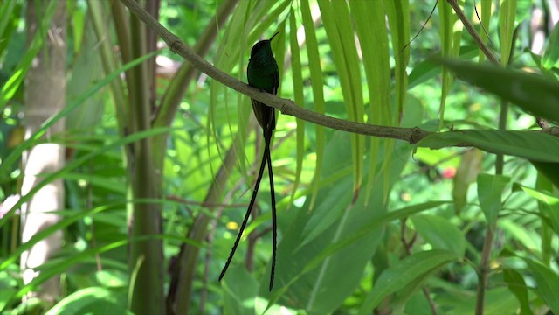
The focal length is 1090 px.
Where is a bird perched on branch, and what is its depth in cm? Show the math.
Position in the image: (266, 121)
Edges: (266, 40), (270, 289)
Size in the image = √((270 − 266)² + (289 − 40)²) = 249 px
Actual size ≈ 23.5 cm
Distance from the camera = focal length × actual size ÷ size in the image = 1090 × 23.5 ÷ 249 = 102.9 cm
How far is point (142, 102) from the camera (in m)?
1.480
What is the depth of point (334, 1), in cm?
108.4
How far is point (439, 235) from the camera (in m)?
1.483
